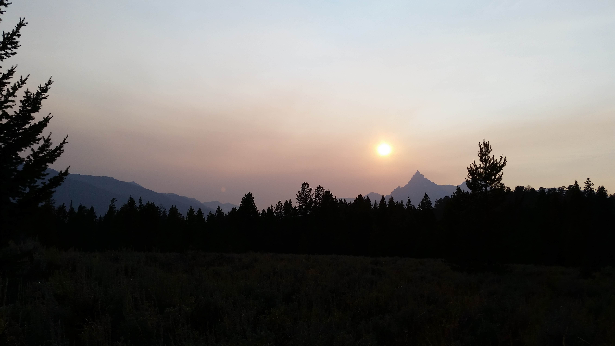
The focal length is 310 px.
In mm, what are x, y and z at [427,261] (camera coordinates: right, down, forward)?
(8308, 6142, 21609)

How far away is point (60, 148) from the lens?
842cm

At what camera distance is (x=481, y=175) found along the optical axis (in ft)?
59.3

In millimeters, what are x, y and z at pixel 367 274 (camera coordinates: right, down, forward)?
(2211, 3742, 11461)

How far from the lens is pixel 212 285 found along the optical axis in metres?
7.83

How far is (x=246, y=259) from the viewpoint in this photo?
16.0m

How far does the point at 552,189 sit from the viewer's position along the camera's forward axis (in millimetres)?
60781

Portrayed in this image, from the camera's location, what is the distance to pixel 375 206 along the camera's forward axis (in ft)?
215

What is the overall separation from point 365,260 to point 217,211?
5680 cm

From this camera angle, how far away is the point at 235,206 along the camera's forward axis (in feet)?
221

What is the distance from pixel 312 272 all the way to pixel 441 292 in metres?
4.62

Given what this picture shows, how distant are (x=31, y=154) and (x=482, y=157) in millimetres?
19975

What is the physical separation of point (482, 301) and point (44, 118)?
11739 mm

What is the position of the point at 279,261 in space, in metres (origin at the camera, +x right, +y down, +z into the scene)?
(-1.44, 4.58, 16.06)

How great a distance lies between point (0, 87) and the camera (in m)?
7.87

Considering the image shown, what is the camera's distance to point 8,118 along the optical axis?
790cm
